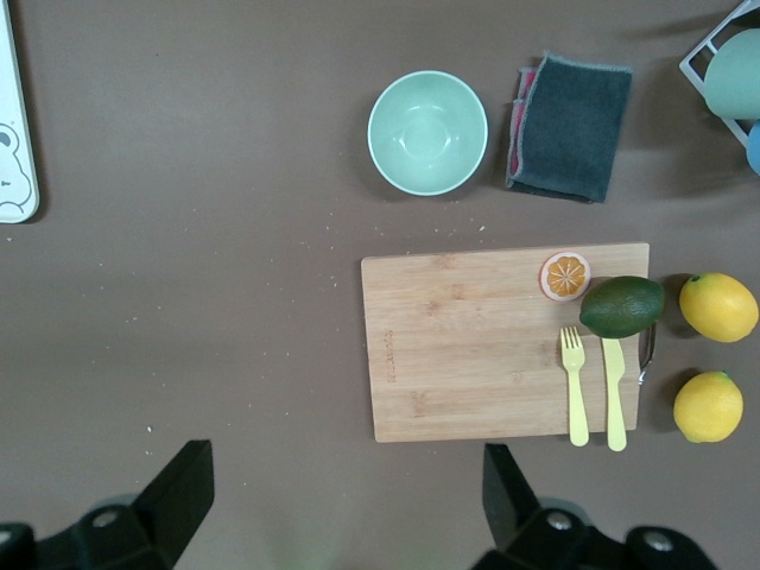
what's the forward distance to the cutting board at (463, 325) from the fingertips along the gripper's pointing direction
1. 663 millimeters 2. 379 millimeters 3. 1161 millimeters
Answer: 2.
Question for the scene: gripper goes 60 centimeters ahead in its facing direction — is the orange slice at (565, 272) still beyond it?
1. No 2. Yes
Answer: 1.
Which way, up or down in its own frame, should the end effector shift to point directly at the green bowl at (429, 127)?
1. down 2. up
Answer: 2.
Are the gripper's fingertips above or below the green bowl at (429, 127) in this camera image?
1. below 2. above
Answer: 1.
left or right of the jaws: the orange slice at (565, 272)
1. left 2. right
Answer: 2.
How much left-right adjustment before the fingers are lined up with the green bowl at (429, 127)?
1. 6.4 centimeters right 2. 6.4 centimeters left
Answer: 1.
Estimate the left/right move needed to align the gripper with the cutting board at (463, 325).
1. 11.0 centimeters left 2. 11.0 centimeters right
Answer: 2.
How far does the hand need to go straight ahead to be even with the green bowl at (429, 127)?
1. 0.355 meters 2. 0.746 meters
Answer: 1.
